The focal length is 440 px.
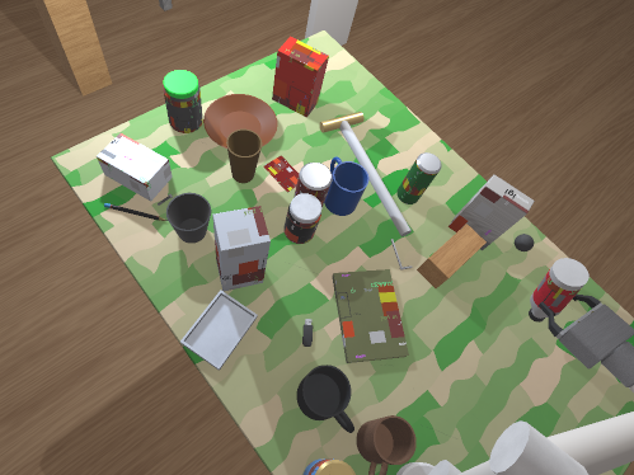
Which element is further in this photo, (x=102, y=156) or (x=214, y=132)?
(x=214, y=132)

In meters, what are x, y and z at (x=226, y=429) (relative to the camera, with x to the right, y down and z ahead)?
(-0.288, 0.613, 1.432)

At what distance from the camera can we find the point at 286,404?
0.79m

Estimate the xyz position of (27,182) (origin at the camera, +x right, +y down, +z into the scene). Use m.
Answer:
(-1.115, -0.213, 1.675)

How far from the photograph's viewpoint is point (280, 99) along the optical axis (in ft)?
3.54

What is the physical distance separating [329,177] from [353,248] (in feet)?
0.56

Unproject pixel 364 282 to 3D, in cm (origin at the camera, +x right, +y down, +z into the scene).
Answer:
(9.5, 9.0, 90.4)

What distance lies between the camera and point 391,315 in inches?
34.79

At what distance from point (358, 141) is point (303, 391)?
587mm

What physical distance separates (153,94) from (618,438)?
6.509 ft

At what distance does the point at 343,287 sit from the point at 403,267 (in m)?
0.14

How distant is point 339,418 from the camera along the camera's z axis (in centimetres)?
77.7

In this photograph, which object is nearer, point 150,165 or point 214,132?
point 150,165

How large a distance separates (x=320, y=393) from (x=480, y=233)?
47.5 centimetres

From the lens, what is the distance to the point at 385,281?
35.96 inches

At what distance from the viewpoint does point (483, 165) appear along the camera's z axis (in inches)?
82.55

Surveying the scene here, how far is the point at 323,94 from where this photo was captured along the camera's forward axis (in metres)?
1.13

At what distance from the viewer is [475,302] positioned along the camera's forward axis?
944 mm

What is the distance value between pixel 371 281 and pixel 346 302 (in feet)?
0.24

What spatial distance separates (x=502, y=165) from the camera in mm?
2117
